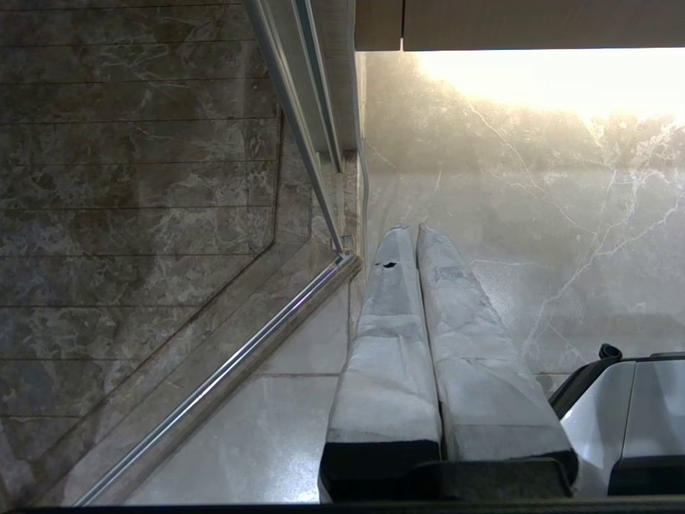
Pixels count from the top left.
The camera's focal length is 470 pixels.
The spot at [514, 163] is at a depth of 564 millimeters.
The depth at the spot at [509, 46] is 437 millimeters.
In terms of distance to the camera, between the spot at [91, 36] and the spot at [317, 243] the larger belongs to the spot at [91, 36].
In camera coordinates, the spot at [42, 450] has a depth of 507 millimeters.
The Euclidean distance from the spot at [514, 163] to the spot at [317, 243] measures 256 millimeters.
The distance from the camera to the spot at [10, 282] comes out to 553 millimeters.
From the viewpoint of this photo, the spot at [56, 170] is 592 millimeters away.
